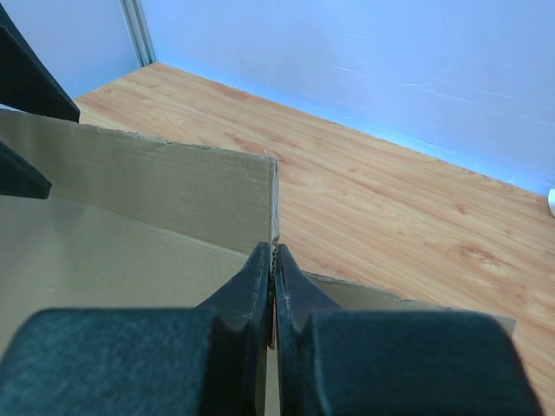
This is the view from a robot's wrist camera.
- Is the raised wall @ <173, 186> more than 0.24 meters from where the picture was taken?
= no
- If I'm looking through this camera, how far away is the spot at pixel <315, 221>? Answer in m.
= 0.423
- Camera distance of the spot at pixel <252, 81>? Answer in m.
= 0.663
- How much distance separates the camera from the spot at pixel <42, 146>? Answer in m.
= 0.206
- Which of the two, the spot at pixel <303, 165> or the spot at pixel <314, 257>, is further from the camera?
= spot at pixel <303, 165>
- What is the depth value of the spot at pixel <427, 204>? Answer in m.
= 0.438
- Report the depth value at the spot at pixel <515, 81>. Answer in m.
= 0.410
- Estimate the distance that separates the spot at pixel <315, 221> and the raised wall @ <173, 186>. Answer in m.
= 0.264
